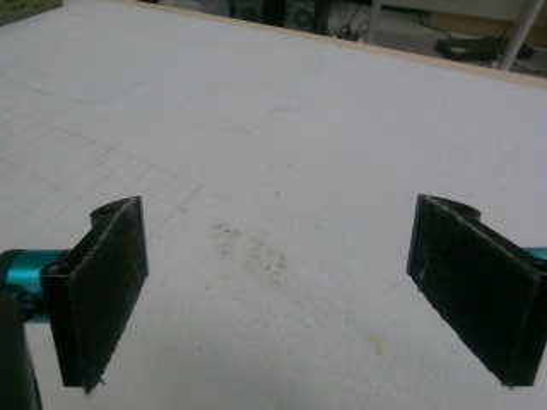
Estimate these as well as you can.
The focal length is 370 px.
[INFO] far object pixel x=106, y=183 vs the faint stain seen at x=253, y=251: pixel x=106, y=183
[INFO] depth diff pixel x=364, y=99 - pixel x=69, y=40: -7.7 cm
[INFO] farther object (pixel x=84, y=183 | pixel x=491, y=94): pixel x=491, y=94
